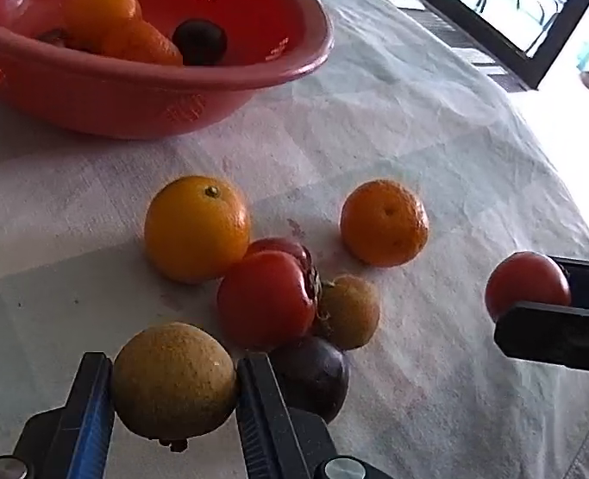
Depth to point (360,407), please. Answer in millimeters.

About 188 millimeters.

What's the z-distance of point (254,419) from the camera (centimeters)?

About 10.1 centimeters.

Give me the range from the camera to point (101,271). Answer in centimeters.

About 17.7 centimeters.

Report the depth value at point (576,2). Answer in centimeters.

About 179.1 centimeters.

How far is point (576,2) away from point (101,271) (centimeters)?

About 225.3 centimeters.

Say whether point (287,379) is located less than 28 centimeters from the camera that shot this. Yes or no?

Yes.

